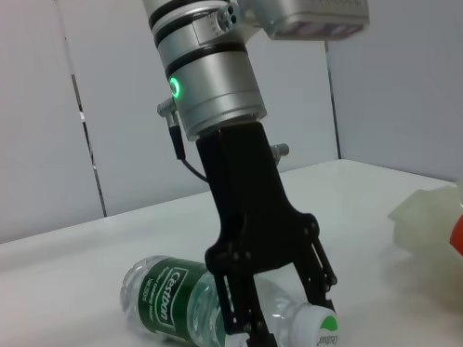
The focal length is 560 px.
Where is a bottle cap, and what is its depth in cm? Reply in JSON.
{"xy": [314, 328], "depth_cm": 34.8}
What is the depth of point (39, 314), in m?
0.532
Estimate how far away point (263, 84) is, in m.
0.908
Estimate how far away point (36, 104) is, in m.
0.808
